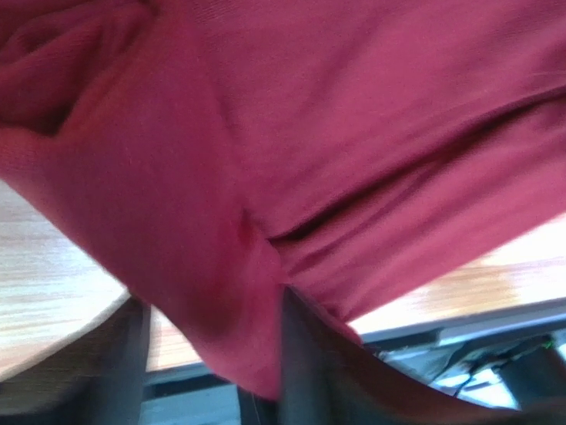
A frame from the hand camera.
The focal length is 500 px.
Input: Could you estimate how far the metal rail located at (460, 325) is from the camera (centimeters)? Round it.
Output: That's 42cm.
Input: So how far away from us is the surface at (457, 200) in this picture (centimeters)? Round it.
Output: Estimated at 22cm.
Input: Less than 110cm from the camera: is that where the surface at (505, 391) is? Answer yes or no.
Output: Yes
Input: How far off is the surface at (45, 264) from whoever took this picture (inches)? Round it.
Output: Estimated at 6in.
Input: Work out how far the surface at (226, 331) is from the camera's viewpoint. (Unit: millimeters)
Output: It's about 179mm away.
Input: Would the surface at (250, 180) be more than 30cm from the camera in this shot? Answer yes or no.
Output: No
